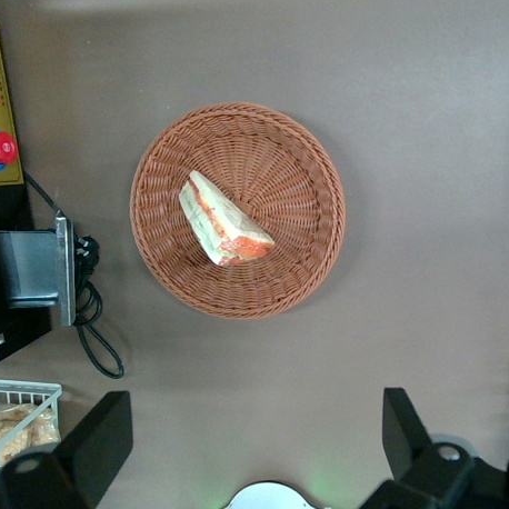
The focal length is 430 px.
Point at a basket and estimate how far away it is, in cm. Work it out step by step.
Position in the image: (293, 176)
Edges: (130, 210), (345, 210)
Span in the image = 345 - 130 = 215 px
Real span ~ 29.2 cm
Depth = focal length * real span / span in the image = 430 * 29.2 / 215 = 58.4 cm
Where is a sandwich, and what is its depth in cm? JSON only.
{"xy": [223, 223], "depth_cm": 52.3}
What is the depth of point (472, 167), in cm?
61.4
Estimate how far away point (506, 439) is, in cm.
69.1
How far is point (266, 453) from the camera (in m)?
0.711
